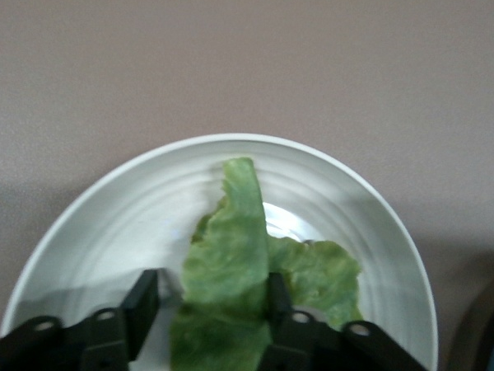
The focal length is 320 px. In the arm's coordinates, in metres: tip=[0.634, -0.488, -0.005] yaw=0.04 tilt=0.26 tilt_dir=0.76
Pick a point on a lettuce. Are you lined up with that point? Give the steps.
Lettuce: at (231, 256)
Where the gripper would land: (213, 297)
Offset right in the picture ≈ 0.005 m
Offset up in the picture ≈ 0.026 m
Picture right, in the arm's axes = (cos(yaw), sin(yaw)) = (cos(0.04), sin(0.04)) = (0.999, 0.040)
Picture up, in the arm's axes = (-sin(yaw), cos(yaw)) = (-0.040, 0.999)
Move = offset right * picture right + offset up * picture up = 0.005 * (0.999, 0.040) + 0.026 * (-0.040, 0.999) = (0.004, 0.026) m
Target = tip + move = (0.634, -0.488) + (0.004, 0.026) = (0.638, -0.462) m
Distance to move = sqrt(0.004^2 + 0.026^2) = 0.026 m
Lined up (within 0.02 m)? 0.026 >= 0.02, so no
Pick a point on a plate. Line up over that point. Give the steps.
Plate: at (116, 223)
Where the gripper would land: (213, 297)
Offset right in the picture ≈ -0.046 m
Offset up in the picture ≈ 0.040 m
Picture right, in the arm's axes = (cos(yaw), sin(yaw)) = (cos(0.04), sin(0.04)) = (0.999, 0.040)
Picture up, in the arm's axes = (-sin(yaw), cos(yaw)) = (-0.040, 0.999)
Move = offset right * picture right + offset up * picture up = -0.046 * (0.999, 0.040) + 0.040 * (-0.040, 0.999) = (-0.048, 0.038) m
Target = tip + move = (0.634, -0.488) + (-0.048, 0.038) = (0.586, -0.450) m
Distance to move = sqrt((-0.048)^2 + 0.038^2) = 0.061 m
Already lined up (within 0.02 m)? 0.061 >= 0.02, so no
